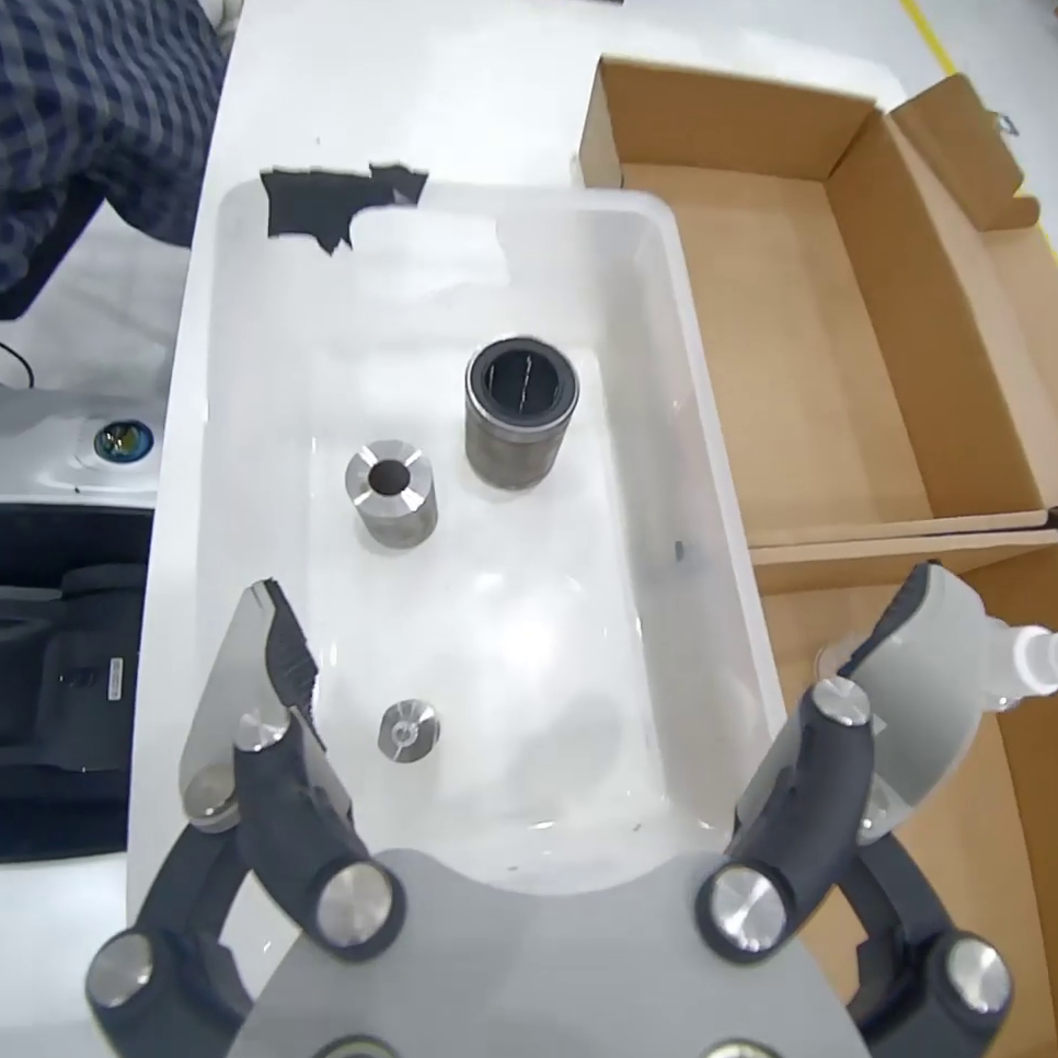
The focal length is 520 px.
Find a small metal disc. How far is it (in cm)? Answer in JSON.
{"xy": [410, 732], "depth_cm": 20.9}
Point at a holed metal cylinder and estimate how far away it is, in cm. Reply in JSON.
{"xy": [392, 495], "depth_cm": 24.6}
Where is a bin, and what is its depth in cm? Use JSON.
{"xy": [705, 448], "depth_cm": 21.3}
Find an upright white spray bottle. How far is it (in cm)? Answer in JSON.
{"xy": [1041, 656], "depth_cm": 18.1}
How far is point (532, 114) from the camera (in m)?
0.37
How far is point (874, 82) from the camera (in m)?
0.46
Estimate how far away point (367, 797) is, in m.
0.24
